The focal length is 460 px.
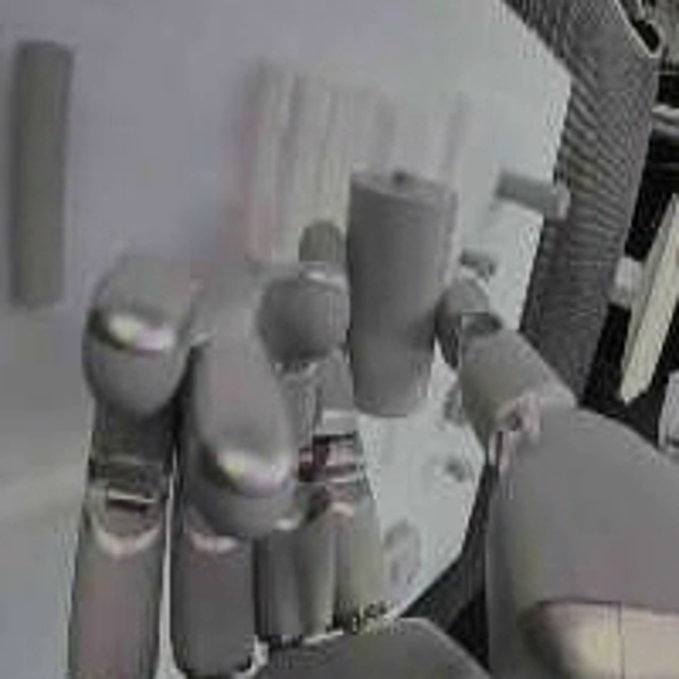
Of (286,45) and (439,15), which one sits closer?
(286,45)

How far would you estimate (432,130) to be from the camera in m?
0.21

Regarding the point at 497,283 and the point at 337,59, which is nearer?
the point at 337,59

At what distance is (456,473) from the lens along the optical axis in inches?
12.14

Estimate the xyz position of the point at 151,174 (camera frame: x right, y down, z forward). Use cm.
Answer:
(-5.7, -3.9, 12.7)

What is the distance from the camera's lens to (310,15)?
0.14 metres

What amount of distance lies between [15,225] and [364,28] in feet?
0.44

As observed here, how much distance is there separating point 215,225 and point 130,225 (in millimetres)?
29

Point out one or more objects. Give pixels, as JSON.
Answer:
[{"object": "short grey bar", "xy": [395, 283]}]

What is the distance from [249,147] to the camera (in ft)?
0.48

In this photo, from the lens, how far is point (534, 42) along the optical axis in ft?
0.83

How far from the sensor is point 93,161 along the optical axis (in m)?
0.12

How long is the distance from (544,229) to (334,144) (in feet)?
0.82

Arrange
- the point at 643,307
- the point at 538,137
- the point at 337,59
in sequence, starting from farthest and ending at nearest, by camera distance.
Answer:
the point at 643,307
the point at 538,137
the point at 337,59

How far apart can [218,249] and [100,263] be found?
0.04 meters

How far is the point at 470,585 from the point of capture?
0.54 metres

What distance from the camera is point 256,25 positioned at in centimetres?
13.4

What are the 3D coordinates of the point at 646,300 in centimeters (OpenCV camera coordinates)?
(83.4, -9.3, 105.2)
